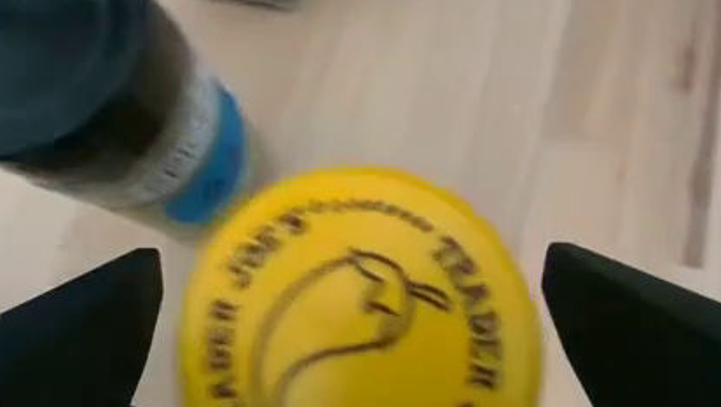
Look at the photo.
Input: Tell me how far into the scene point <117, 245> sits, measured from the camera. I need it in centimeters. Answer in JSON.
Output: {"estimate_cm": 19.0}
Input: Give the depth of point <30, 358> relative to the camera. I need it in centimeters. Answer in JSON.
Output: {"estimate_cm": 6.4}
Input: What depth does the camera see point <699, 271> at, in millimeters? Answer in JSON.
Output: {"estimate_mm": 320}
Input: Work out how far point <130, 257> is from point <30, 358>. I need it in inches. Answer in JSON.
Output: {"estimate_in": 1.2}
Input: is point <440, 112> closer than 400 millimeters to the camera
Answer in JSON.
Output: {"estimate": true}
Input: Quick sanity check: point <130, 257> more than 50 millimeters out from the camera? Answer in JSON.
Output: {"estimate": true}
